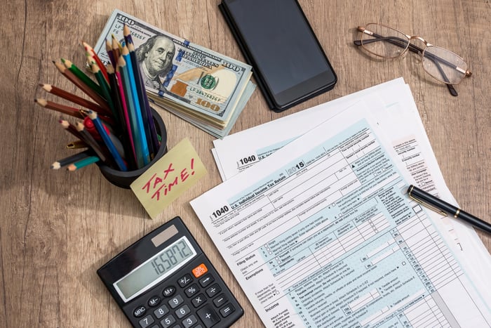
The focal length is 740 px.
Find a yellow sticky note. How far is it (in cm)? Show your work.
Position in the image: (168, 178)
Endpoints: (142, 204), (196, 152)
Size in the image = sqrt((196 - 142)^2 + (204 - 152)^2) = 75 px
Real size: about 7.3 cm
Depth = focal length * real size / size in the image = 740 * 7.3 / 75 = 72.0 cm
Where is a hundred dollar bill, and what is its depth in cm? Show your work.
Position in the image: (181, 71)
Endpoints: (105, 26), (240, 103)
Size in the image = sqrt((240 - 105)^2 + (103 - 26)^2) = 155 px
Real size: about 16.1 cm
Depth = focal length * real size / size in the image = 740 * 16.1 / 155 = 76.9 cm
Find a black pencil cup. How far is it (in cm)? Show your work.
Position in the image: (135, 174)
Endpoints: (113, 184), (165, 129)
Size in the image = sqrt((165 - 113)^2 + (184 - 129)^2) = 76 px
Real size: about 7.2 cm
Depth = focal length * real size / size in the image = 740 * 7.2 / 76 = 70.1 cm
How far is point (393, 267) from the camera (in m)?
0.761
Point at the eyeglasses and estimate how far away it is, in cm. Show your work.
Position in the image: (429, 54)
Endpoints: (358, 29), (470, 75)
Size in the image = sqrt((470 - 358)^2 + (75 - 29)^2) = 121 px
Real size: about 13.3 cm
Depth = focal length * real size / size in the image = 740 * 13.3 / 121 = 81.3 cm
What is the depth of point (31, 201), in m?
0.754
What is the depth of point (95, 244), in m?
0.750
